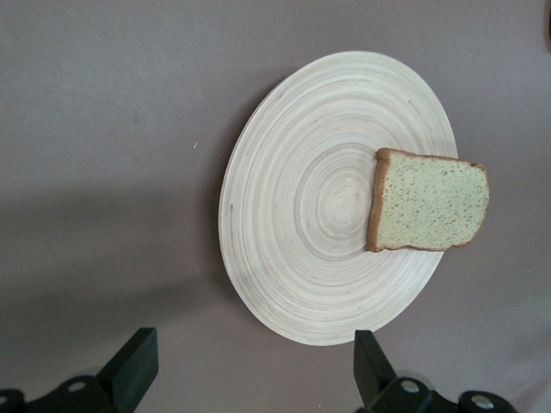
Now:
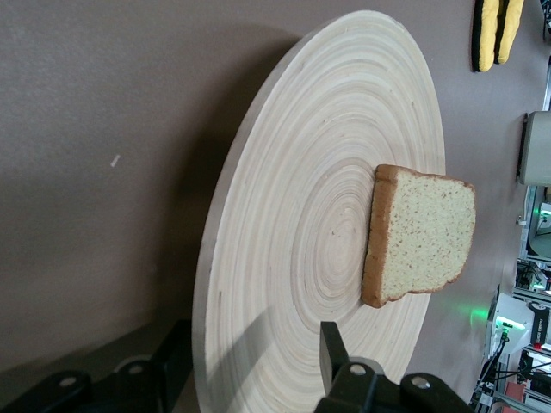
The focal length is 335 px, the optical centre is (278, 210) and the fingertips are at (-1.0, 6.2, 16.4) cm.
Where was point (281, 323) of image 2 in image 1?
[286, 242]
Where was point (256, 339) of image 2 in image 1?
[265, 246]
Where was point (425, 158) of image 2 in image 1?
[433, 143]
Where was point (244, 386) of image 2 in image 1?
[257, 275]
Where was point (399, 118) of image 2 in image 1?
[397, 113]
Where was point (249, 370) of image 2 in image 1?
[259, 265]
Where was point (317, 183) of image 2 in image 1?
[315, 159]
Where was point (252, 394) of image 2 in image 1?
[265, 281]
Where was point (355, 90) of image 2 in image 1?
[343, 99]
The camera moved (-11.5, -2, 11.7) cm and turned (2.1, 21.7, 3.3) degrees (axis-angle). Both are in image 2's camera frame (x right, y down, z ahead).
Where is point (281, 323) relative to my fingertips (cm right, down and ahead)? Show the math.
Match in image 1: (286, 242)
Lens distortion: small
With the camera's turn undone = (286, 242) rotated by (-2.1, -21.7, -3.3) degrees = (156, 260)
Disparity in x = 156 - 281 = -125 px
Pixels from centre = 156 - 278 = -122 px
Depth = (focal length * move right - pixels from centre * move ahead) / disparity = (335 * (-11.5) - (-122) * 11.7) / (-125) = (-3852.5 - (-1427.4)) / (-125) = -2425.1 / (-125) = 19.4 cm
Right of the camera = (x - centre x) * depth / focal length = (281 - 278) * 19.4 / 335 = 0.2 cm
Down from the camera = (y - centre y) * depth / focal length = (323 - 210) * 19.4 / 335 = 6.5 cm
From the fingertips = (right, down, depth) - fingertips = (0.2, 6.5, 19.4) - (-1.0, 6.2, 16.4) = (1.2, 0.3, 3.0) cm
Between the fingers? no
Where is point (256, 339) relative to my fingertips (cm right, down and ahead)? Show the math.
Match in image 1: (265, 246)
Lens distortion: small
With the camera's turn undone = (265, 246) rotated by (-2.1, -21.7, -3.3) degrees = (132, 267)
Disparity in x = 132 - 256 = -124 px
Pixels from centre = 132 - 278 = -146 px
Depth = (focal length * move right - pixels from centre * move ahead) / disparity = (335 * (-11.5) - (-146) * 11.7) / (-124) = (-3852.5 - (-1708.2)) / (-124) = -2144.3 / (-124) = 17.3 cm
Right of the camera = (x - centre x) * depth / focal length = (256 - 278) * 17.3 / 335 = -1.1 cm
Down from the camera = (y - centre y) * depth / focal length = (339 - 210) * 17.3 / 335 = 6.7 cm
From the fingertips = (right, down, depth) - fingertips = (-1.1, 6.7, 17.3) - (-1.0, 6.2, 16.4) = (-0.1, 0.5, 0.9) cm
Between the fingers? maybe
